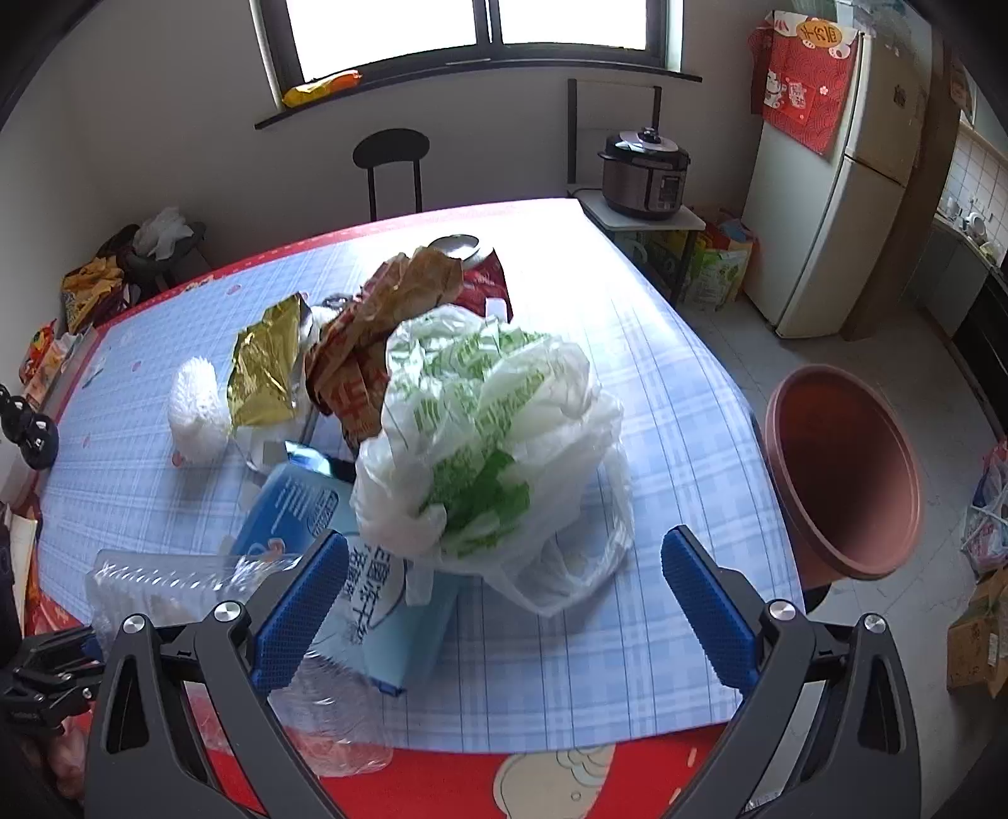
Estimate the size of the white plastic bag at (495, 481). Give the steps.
Physical size ≈ 14.5 cm
Endpoints: (485, 581), (512, 325)
Apparent size = √((512 - 485)² + (581 - 325)²) = 257 px
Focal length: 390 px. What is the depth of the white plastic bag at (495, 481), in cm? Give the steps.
Distance = focal length × physical size / apparent size = 390 × 14.5 / 257 = 22.0 cm
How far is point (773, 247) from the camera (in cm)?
116.5
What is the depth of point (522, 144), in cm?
111.0
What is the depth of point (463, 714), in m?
0.19
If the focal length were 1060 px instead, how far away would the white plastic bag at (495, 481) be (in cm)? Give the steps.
Distance = focal length × physical size / apparent size = 1060 × 14.5 / 257 = 59.8 cm
